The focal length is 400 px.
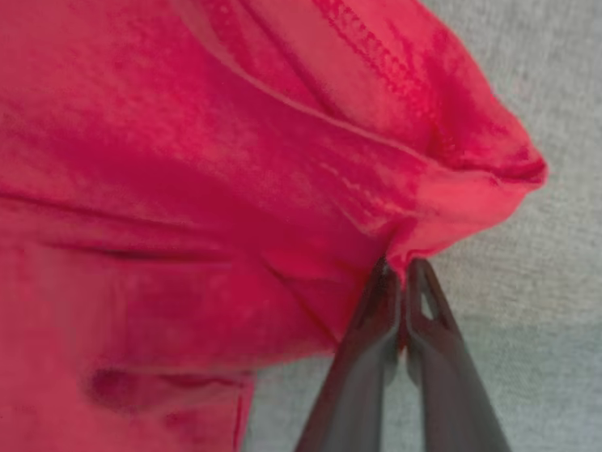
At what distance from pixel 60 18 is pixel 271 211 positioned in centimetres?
5.3

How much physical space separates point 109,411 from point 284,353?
0.047 metres

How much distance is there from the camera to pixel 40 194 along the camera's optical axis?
0.095 m

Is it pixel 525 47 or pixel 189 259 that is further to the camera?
pixel 189 259

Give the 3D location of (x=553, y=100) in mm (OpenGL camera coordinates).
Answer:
(55, 28, -79)

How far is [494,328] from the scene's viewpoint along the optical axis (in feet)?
0.307

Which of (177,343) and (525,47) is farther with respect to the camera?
(177,343)

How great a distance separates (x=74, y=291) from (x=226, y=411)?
0.151 ft

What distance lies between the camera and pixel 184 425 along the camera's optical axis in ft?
0.359

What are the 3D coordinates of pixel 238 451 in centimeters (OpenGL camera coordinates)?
(-1.6, -6.0, -11.0)

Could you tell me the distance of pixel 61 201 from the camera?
96 mm

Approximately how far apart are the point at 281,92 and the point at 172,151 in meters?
0.025

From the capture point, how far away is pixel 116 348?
0.104 metres

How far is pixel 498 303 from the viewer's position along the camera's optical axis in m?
0.092

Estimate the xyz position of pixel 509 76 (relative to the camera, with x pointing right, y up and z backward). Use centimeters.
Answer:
(4.4, 3.2, -7.9)

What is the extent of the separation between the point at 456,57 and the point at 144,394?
10.8cm

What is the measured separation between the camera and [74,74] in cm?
8.6

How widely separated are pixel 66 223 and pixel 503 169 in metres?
0.097

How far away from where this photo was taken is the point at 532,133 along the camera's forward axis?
0.081 meters

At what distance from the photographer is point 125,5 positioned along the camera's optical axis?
0.272 feet
